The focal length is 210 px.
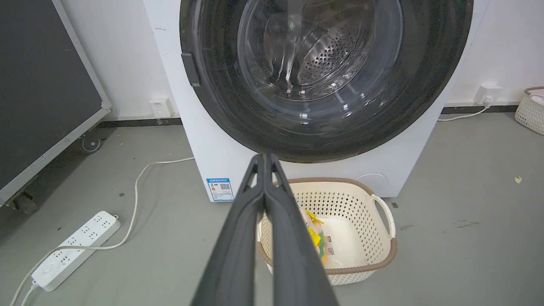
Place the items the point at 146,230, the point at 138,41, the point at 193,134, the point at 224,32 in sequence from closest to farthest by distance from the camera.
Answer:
1. the point at 224,32
2. the point at 193,134
3. the point at 146,230
4. the point at 138,41

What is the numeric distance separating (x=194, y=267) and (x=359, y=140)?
0.542m

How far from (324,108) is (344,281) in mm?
397

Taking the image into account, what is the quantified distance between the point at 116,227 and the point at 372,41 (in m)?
0.896

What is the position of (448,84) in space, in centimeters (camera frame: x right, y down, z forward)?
(37.7, -13.5, 42.1)

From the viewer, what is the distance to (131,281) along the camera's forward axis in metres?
0.540

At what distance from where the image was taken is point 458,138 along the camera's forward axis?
2.999 feet

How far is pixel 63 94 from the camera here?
31.54 inches

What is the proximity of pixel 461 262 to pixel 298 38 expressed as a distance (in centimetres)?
70.3

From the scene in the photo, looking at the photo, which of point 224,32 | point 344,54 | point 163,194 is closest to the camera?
point 224,32

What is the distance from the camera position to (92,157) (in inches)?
39.02

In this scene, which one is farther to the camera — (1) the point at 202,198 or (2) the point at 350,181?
(1) the point at 202,198

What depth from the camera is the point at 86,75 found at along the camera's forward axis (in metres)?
0.902

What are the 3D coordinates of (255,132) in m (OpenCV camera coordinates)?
(-0.032, -0.035, 0.465)

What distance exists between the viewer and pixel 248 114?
451 millimetres

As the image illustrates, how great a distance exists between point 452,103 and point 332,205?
3.115 ft

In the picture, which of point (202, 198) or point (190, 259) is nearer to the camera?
point (190, 259)

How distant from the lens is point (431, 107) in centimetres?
45.7

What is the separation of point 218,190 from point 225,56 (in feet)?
1.332

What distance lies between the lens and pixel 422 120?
18.77 inches

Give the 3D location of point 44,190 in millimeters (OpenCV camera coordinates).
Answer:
(-966, 179, 843)

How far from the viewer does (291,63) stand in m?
0.454
